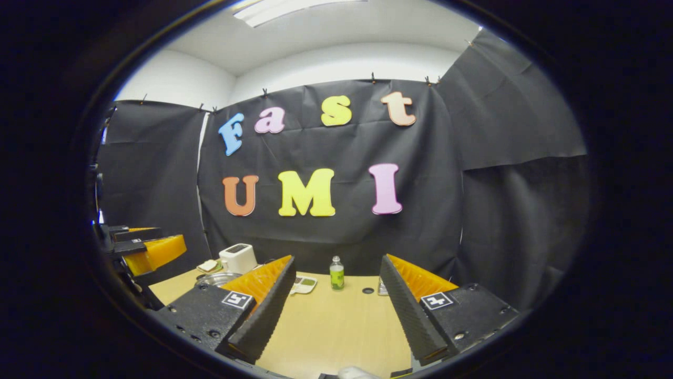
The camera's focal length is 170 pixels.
Measured from the camera, point (340, 228) is 92.9 cm away.
Out of point (359, 179) and point (371, 310), closest to the camera is point (371, 310).
Point (261, 90) is farther from the camera than point (323, 226) by 21.8 cm.
Point (213, 137) sits 105.1 cm from the camera.
The distance from the camera to point (262, 96) comes out to 103.4 cm.
